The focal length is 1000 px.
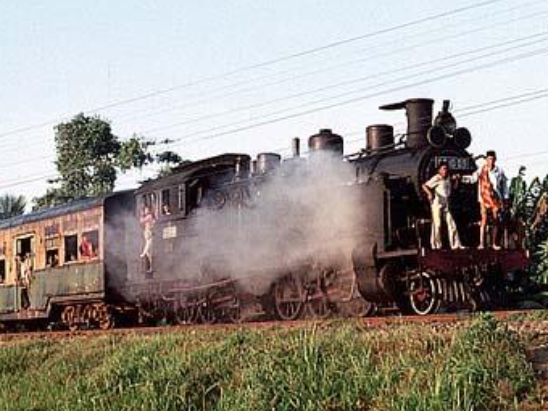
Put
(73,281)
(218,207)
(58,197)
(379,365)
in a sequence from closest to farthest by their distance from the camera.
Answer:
(379,365) → (218,207) → (73,281) → (58,197)

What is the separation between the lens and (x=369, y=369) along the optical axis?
1182cm

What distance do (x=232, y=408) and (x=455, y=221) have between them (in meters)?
6.22

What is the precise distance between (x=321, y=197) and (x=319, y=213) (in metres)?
0.32

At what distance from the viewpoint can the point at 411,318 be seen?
15015 millimetres

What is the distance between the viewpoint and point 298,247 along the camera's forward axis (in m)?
18.9

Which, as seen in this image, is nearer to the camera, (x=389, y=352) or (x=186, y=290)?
(x=389, y=352)

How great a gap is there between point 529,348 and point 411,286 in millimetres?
5906

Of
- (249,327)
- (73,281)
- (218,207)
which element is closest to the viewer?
(249,327)

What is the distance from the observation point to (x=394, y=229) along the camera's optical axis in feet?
56.4

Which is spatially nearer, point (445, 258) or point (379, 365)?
point (379, 365)

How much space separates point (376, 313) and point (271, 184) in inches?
141

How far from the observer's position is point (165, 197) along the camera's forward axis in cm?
2259

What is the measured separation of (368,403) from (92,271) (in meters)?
14.1

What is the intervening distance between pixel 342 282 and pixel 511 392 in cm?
806

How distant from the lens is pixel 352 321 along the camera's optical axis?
50.4 feet

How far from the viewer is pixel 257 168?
20.5m

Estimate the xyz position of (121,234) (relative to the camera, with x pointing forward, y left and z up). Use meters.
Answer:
(24.49, 3.76, -0.72)

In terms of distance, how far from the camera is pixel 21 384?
17.2m

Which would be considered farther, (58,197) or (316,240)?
(58,197)

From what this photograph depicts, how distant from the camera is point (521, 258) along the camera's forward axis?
17151mm

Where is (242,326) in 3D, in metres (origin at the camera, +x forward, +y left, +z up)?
(16.77, 0.53, -2.04)

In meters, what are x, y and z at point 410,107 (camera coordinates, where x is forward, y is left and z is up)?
(18.48, -2.52, 1.82)
